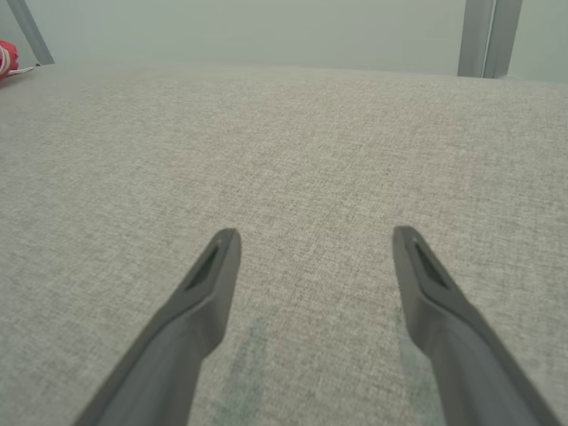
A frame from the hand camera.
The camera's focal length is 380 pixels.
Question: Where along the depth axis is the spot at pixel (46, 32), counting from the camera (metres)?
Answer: Around 0.84 metres.

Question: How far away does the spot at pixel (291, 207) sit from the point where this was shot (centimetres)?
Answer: Around 17 centimetres.

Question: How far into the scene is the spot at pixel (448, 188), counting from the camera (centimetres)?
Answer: Around 16 centimetres.

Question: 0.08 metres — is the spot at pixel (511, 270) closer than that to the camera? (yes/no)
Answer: No.

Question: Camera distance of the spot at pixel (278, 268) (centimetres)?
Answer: Around 14 centimetres.

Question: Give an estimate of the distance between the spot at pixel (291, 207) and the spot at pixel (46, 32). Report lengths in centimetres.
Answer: Around 94 centimetres.

